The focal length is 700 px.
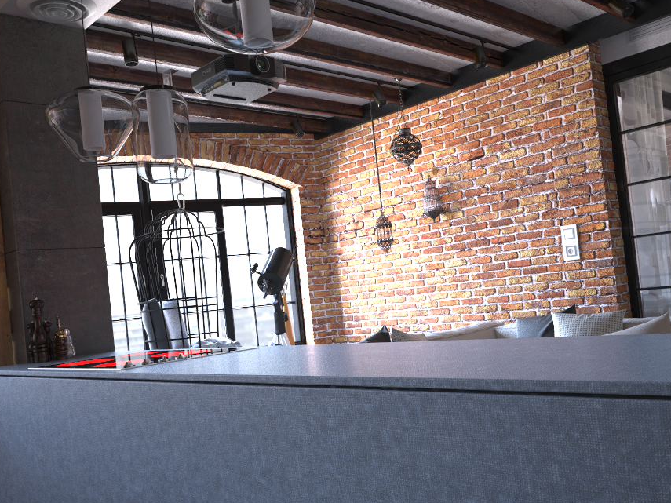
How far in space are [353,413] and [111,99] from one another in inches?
80.4

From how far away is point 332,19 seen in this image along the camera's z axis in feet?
13.6

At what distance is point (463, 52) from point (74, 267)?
3137 millimetres

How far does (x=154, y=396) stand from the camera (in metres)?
1.82

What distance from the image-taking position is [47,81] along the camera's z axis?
3.30 m

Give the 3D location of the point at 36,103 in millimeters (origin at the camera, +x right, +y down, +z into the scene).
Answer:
(-1375, -678, 3259)

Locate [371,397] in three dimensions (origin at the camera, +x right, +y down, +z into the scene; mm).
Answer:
(65, 261, 1236)

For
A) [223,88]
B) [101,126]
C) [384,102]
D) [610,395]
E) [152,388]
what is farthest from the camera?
[384,102]

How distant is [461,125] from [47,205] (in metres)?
3.54

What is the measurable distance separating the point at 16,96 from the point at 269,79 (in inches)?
50.1

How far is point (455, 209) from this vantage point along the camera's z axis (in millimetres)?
5805

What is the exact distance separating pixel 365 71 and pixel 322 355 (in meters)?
4.09

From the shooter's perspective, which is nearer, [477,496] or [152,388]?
[477,496]

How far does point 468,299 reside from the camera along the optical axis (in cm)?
573

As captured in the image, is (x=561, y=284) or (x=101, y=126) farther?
(x=561, y=284)

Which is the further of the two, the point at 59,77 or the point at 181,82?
the point at 181,82

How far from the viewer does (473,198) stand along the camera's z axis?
5.67 m

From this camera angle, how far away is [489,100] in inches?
218

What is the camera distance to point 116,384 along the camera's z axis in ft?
6.49

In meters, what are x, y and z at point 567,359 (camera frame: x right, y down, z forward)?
(0.40, 0.19, 1.18)

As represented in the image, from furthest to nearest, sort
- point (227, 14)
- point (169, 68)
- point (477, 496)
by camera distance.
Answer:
1. point (169, 68)
2. point (227, 14)
3. point (477, 496)

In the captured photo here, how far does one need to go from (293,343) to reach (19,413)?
4.26 meters

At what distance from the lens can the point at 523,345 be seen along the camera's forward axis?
1.50 meters
